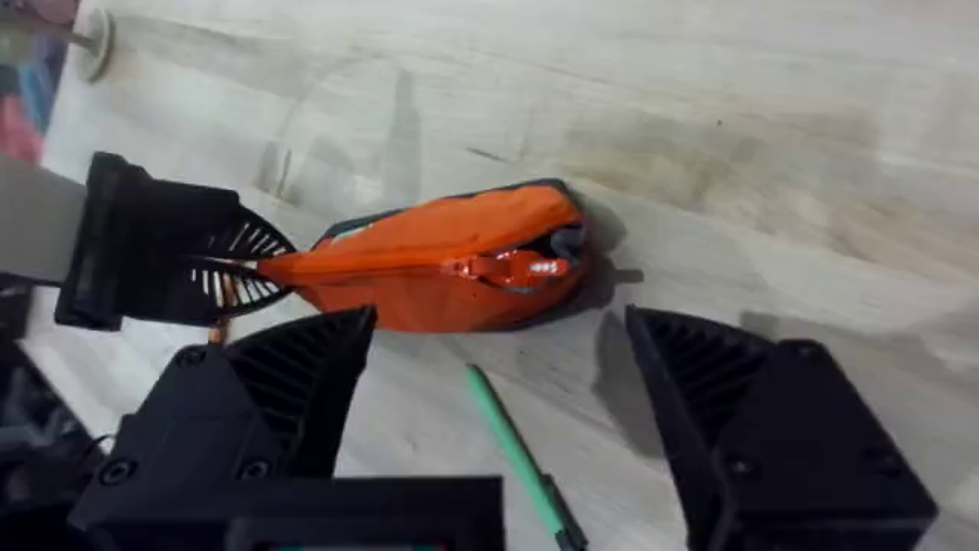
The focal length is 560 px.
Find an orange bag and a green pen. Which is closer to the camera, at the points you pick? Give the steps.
Orange bag: pixel (464, 262), depth ≈ 28.5 cm
Green pen: pixel (539, 482), depth ≈ 33.7 cm
Compare the depths: 28.5 < 33.7
Closer: orange bag
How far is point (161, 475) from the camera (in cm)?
10.8
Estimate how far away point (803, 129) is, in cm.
28.4
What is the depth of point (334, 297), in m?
0.36
